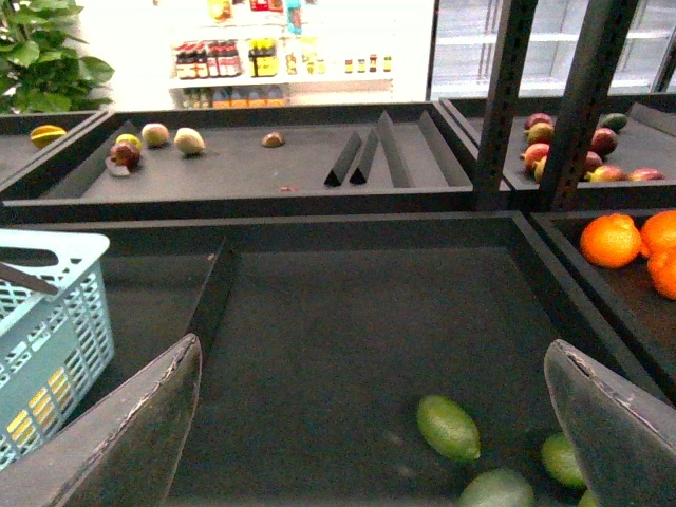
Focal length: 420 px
Between the spot at (584, 452) and the spot at (59, 361), how much farther out is the latter? Tell me briefly.
Roughly 0.40 meters.
is the spot at (26, 180) nearer to camera compared to the spot at (564, 393)
No.
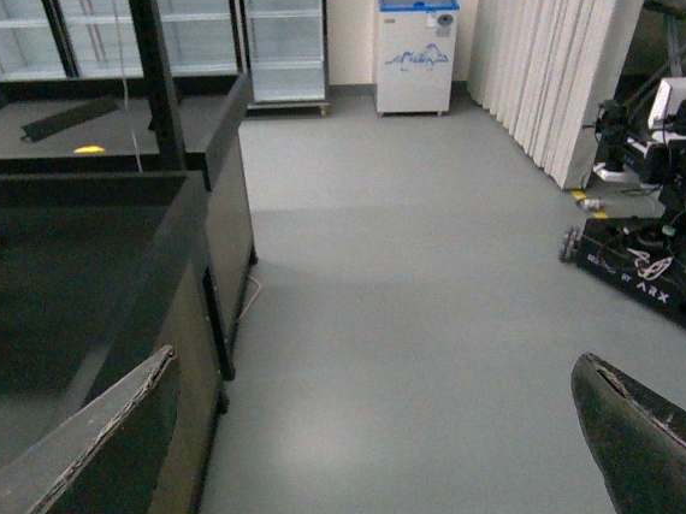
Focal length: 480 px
Between the spot at (28, 503) and the spot at (155, 112), how much farther out is the latter? Tell me briefly.
Roughly 0.90 meters.
is the spot at (616, 373) nearer to camera compared to the spot at (78, 455)
No.
